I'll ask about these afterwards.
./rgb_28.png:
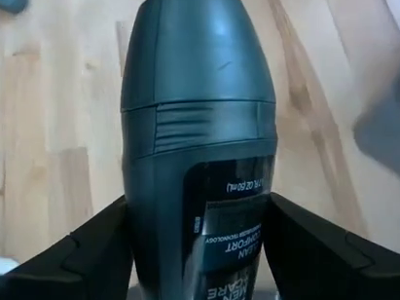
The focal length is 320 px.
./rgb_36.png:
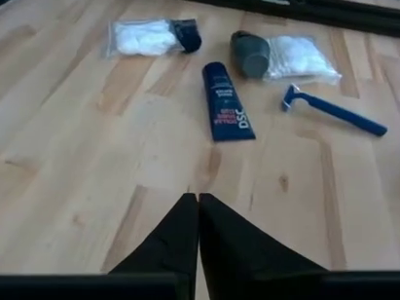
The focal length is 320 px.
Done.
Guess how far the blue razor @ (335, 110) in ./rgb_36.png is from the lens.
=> 367 millimetres.
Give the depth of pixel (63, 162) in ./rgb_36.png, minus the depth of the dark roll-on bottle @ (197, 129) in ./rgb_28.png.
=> 202 millimetres.
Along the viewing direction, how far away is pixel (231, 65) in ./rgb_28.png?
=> 81 millimetres.
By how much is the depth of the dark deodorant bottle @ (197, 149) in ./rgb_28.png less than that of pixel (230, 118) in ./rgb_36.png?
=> 258 millimetres.
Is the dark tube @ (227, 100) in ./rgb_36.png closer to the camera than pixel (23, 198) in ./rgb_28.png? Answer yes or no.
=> No.
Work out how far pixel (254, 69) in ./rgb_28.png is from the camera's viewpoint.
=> 86 millimetres.
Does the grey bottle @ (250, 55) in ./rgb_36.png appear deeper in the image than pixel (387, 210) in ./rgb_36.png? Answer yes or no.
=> Yes.
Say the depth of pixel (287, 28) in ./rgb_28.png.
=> 328 millimetres.
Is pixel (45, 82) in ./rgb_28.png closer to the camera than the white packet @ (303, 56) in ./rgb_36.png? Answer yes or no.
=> Yes.
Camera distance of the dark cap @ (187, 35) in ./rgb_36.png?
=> 426 millimetres.
